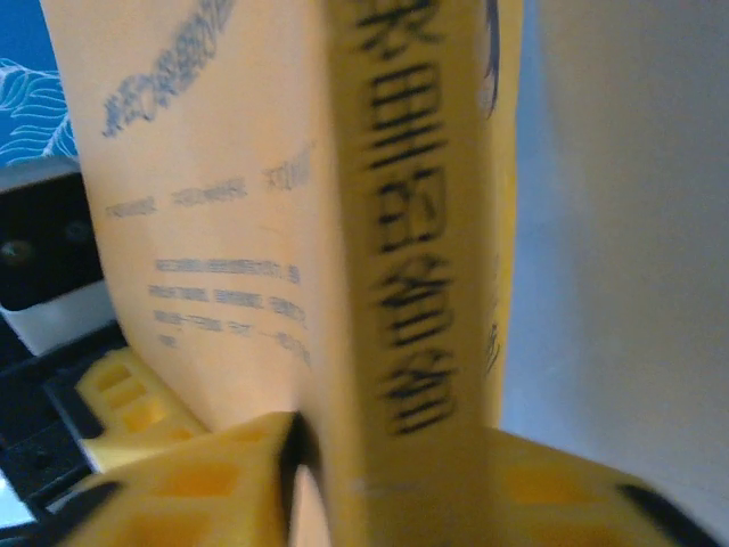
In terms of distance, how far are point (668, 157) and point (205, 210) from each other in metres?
0.118

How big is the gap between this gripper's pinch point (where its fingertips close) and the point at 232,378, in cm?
4.2

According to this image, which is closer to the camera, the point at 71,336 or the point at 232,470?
the point at 232,470

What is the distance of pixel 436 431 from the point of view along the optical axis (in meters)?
0.060

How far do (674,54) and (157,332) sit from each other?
0.162 metres

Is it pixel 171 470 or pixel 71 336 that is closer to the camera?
pixel 171 470

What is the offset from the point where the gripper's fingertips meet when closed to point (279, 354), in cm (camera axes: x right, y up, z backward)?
(-1.9, 1.6, -0.3)

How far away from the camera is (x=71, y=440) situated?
6.22 inches

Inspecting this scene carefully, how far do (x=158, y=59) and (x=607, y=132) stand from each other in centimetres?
12.5

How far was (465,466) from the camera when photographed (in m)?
0.061

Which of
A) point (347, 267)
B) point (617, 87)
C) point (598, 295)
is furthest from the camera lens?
point (598, 295)

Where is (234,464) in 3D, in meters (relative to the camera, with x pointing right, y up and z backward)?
(-0.020, -0.030, -0.069)

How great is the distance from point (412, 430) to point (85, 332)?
0.497 feet

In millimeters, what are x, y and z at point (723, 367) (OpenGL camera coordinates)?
(91, -24, -111)

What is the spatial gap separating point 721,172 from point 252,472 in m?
0.117

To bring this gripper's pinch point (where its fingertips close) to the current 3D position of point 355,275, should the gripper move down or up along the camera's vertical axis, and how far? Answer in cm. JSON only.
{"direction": "up", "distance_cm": 3.3}

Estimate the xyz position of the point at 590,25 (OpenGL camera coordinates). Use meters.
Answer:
(0.066, 0.071, -0.128)

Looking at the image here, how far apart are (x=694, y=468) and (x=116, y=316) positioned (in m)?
0.197

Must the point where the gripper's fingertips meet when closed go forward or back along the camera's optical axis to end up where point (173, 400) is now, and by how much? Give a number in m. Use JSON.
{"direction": "forward", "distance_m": 0.043}

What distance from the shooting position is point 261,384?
0.106m

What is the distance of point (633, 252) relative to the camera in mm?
131

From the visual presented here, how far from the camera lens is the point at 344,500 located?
0.208ft

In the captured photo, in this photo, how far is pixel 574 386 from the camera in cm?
17.5

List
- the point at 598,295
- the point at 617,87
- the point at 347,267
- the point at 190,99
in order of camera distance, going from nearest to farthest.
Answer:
1. the point at 347,267
2. the point at 190,99
3. the point at 617,87
4. the point at 598,295

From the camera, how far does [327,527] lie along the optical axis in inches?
2.80

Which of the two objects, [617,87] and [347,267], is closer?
[347,267]

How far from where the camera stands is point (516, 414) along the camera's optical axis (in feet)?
0.733
